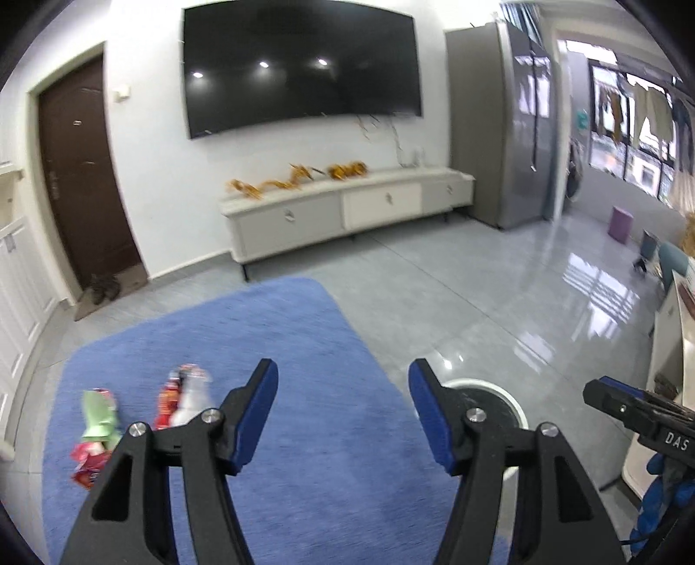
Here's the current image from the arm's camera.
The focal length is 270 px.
Query: Camera distance of pixel [447, 94]? I need it in m. No need to be exact.
Result: 1.6 m
Query: What depth does the camera see pixel [307, 137] at? I need it in m. No need to be exact.
Result: 1.4 m
Query: Tell me the distance from the viewpoint to pixel [402, 498]. I need it in m. No need to be exact.
Result: 0.2 m
Query: Distance from camera to pixel [497, 103] minus distance to pixel [368, 399]: what is it? I need it in m. No need to be exact.
Result: 1.0 m
Query: What's the depth of pixel [392, 260] in this frame? I need it in m. No need to be exact.
Result: 1.5 m
Query: How far is pixel [368, 399] away from pixel [447, 94]? I need it in m. No need to be exact.
Result: 2.4 m
